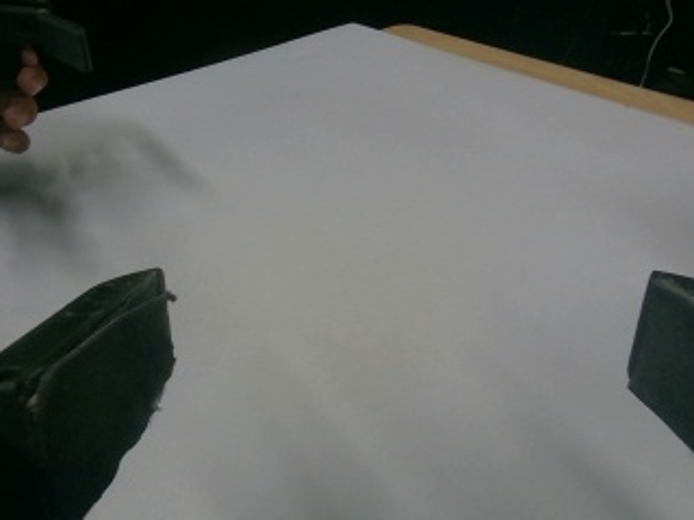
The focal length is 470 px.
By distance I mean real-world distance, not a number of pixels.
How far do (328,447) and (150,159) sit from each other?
0.999 ft

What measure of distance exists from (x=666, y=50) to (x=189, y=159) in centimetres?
186.5

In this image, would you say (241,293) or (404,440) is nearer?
(404,440)

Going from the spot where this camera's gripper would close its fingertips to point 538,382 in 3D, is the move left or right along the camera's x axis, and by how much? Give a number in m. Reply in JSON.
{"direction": "right", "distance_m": 0.079}

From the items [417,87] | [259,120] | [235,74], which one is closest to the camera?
[259,120]

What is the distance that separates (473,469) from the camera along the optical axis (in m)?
0.188

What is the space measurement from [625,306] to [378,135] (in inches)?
9.45

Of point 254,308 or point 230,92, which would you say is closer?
point 254,308

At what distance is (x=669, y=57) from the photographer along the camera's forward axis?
1629 mm

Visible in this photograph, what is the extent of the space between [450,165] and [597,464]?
234mm

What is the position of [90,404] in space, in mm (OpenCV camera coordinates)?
(-33, 19, 61)

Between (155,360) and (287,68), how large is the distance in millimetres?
527

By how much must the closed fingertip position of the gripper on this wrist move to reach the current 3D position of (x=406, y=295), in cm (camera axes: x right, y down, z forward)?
(2.4, 1.3, 15.0)

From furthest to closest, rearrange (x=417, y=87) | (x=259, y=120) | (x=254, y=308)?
(x=417, y=87) → (x=259, y=120) → (x=254, y=308)

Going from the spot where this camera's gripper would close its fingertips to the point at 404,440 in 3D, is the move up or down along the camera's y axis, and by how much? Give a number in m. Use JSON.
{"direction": "down", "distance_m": 0.070}

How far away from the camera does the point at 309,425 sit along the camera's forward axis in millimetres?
207

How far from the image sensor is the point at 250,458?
198mm

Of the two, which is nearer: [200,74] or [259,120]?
[259,120]

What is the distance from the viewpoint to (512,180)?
0.340m

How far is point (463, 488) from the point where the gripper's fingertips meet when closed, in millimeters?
114

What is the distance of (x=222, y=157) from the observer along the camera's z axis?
396 millimetres

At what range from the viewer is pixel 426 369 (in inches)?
8.86

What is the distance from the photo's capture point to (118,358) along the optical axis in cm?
6.6

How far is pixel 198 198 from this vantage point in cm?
35.1

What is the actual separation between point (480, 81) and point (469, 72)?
2.5 cm

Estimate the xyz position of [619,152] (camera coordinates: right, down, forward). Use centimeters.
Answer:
(21.0, -8.3, 36.0)

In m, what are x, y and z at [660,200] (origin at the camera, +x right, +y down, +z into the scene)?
(0.210, -0.040, 0.312)
